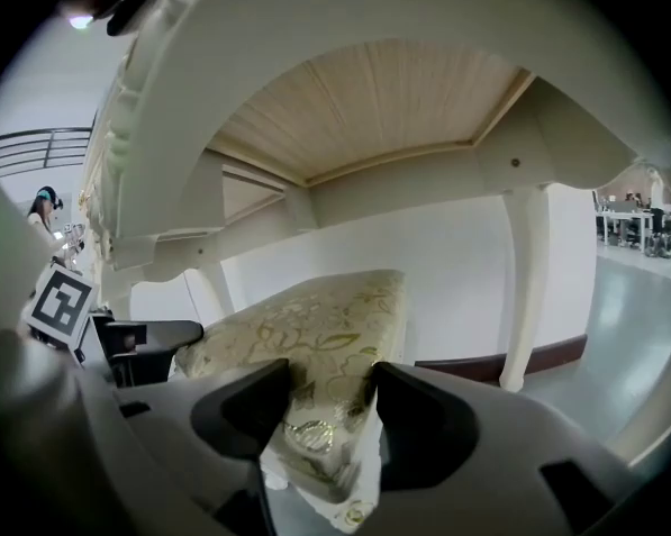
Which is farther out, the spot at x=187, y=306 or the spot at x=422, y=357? The spot at x=187, y=306
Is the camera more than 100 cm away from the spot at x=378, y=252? No
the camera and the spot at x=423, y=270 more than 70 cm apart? No
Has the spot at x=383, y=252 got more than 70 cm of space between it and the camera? No
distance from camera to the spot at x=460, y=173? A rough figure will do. 31 cm
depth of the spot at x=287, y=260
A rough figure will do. 56 cm
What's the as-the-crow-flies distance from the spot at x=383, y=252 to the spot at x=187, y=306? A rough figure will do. 121 cm
